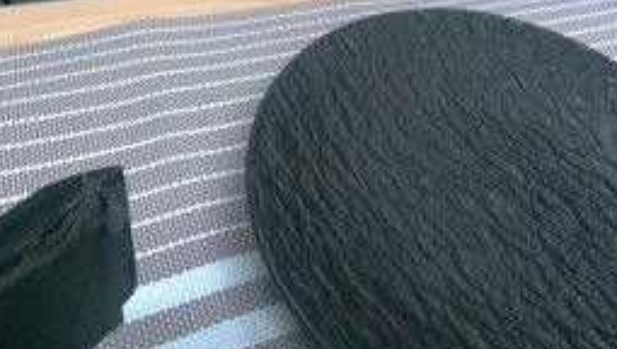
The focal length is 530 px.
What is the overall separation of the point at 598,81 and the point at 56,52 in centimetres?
26.4

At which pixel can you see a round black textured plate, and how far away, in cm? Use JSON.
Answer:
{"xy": [482, 216], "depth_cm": 20.9}

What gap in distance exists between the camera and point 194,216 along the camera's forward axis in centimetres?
20.5

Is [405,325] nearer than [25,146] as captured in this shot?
Yes

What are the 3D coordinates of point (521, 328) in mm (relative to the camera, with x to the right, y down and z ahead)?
(75, 54, 181)

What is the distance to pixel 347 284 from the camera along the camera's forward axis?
0.177 meters

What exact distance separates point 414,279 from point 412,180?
45 mm

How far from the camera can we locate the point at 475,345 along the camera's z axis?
17.4 cm

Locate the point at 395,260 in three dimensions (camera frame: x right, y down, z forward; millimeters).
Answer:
(32, 31, 191)

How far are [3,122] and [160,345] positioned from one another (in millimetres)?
120

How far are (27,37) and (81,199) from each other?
0.234m

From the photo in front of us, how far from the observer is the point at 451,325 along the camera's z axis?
177mm

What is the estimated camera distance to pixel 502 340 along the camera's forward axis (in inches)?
6.93

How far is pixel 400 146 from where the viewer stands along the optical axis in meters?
0.223

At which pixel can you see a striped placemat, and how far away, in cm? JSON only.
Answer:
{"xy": [71, 107], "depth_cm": 23.3}

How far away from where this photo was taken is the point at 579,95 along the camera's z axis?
248 mm

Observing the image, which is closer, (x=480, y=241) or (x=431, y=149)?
(x=480, y=241)

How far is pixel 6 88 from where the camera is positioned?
238mm
